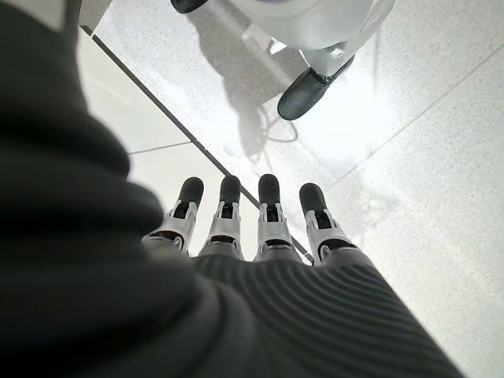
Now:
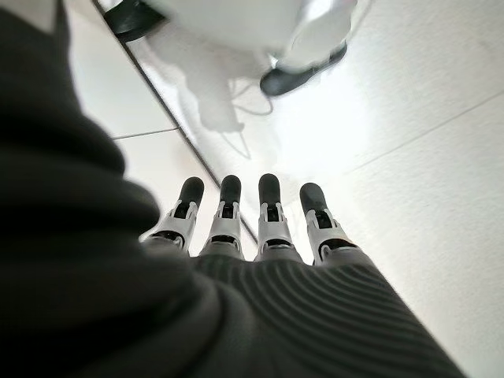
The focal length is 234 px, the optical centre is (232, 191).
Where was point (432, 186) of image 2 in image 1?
[486, 145]
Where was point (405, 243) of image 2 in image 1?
[472, 217]
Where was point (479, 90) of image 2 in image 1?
out of view
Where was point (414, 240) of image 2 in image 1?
[482, 211]
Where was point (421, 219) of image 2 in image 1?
[484, 185]
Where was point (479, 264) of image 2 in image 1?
out of view
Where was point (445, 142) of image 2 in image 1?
[486, 94]
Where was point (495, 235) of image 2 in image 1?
out of view
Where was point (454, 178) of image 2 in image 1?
out of view
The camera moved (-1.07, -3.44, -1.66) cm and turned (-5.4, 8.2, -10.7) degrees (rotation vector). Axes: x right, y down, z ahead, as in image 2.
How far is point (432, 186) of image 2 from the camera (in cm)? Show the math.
In image 1: (486, 145)
Lens distortion: small
Without the rotation = (486, 145) rotated by (5.4, -8.2, 10.7) degrees = (430, 169)
Parallax in y = 169 - 186 = -17 px
Pixels from centre = 169 - 191 = -22 px
Depth = (focal length * move down - pixels from centre * move ahead) / parallax = (234 * (-3.44) - (-22) * (-1.66)) / (-17) = (-804.96 - 36.52) / (-17) = -841.48 / (-17) = 49.5 cm
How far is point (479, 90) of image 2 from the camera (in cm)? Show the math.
In image 1: out of view, so can't triangulate
Depth by eye ≈ 43.3 cm
